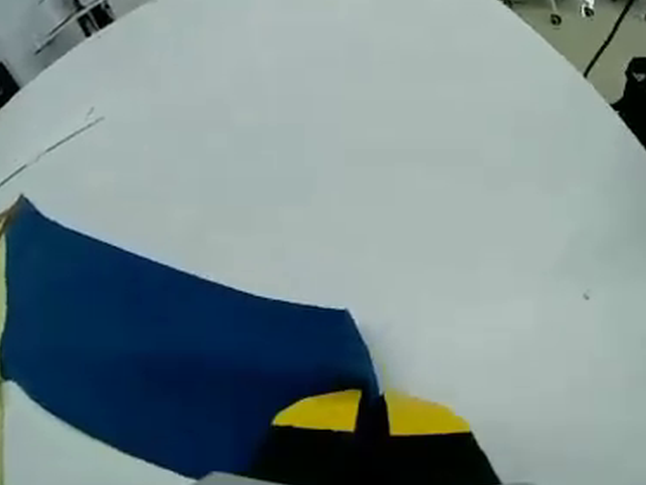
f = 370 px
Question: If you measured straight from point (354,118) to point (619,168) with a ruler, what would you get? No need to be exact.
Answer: Roughly 17 cm

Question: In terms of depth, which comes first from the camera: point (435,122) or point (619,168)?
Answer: Point (619,168)

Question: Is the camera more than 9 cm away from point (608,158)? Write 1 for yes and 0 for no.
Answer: 1

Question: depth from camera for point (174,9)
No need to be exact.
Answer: Roughly 54 cm

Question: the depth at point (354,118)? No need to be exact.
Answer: Roughly 22 cm

